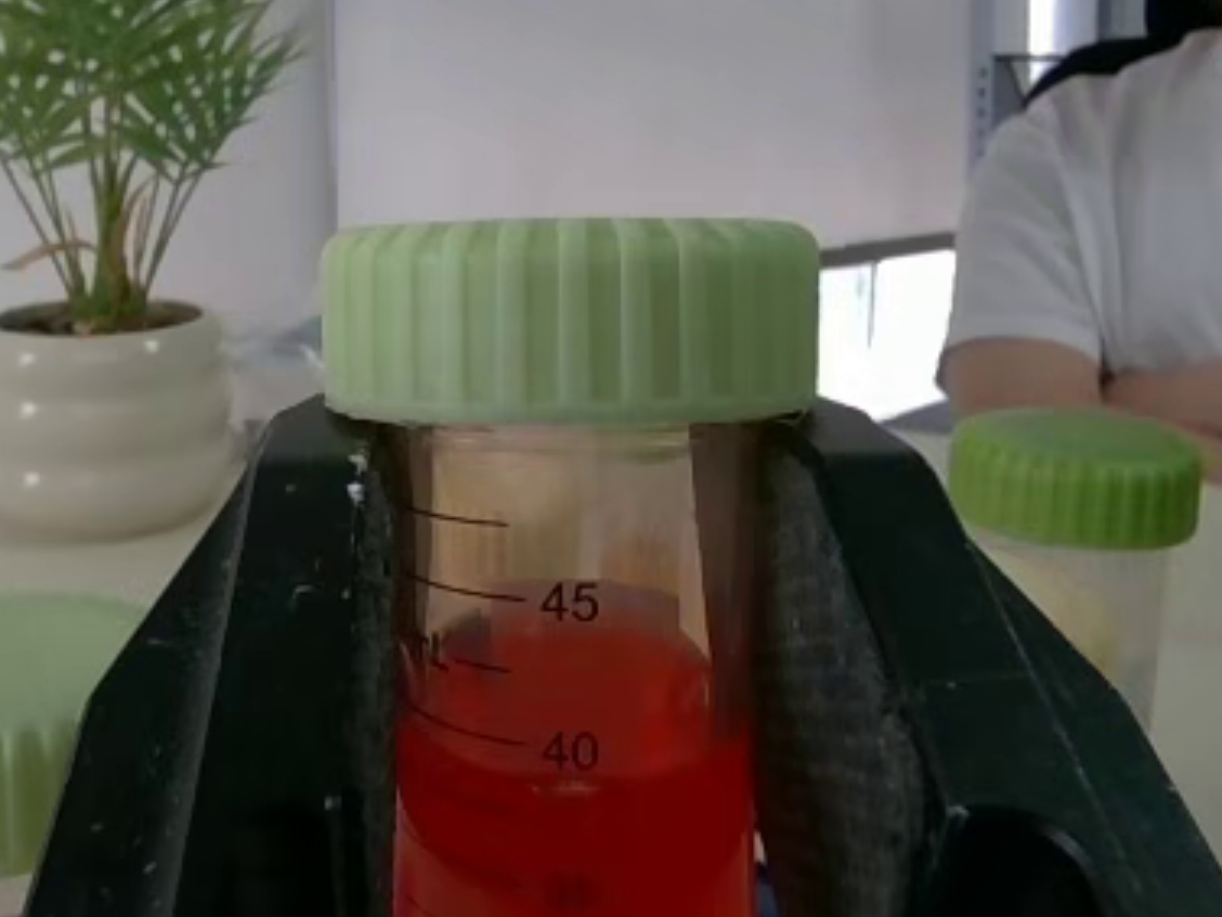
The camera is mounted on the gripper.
Q1. If the gripper picked up the green cap at pixel (528, 317), would it bring it closer to the camera or farther from the camera to place it at the white shirt at pixel (1155, 225)?
A1. Farther.

Q2. Where is the green cap at pixel (528, 317) relative to the potted palm in the image, left or right?
A2. Right.

Q3. Moving the potted palm horizontally to reach the white shirt at pixel (1155, 225): right or left?
A3. Right.

Q4. Is the potted palm positioned nearer to the camera than the white shirt at pixel (1155, 225), or farther away from it? Answer with closer or farther.
A4. Closer.

Q5. As seen in the frame, should the green cap at pixel (528, 317) be carried up or down to reach the potted palm?
A5. Up.

Q6. To be placed on the potted palm, does the white shirt at pixel (1155, 225) have to go down or up in the frame?
A6. Up.

